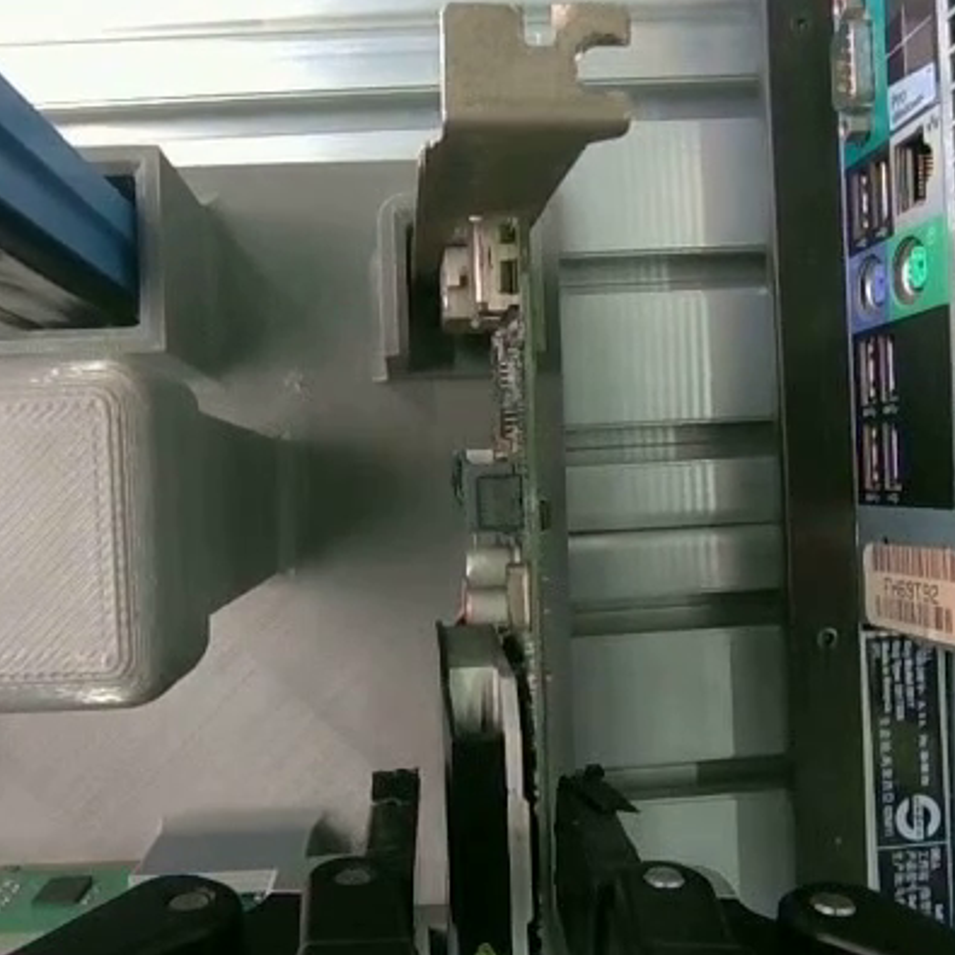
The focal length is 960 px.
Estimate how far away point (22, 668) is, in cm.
7.3
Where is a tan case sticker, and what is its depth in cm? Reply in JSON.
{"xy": [915, 583], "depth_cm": 18.4}
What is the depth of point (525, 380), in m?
0.140
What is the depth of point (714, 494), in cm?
22.4
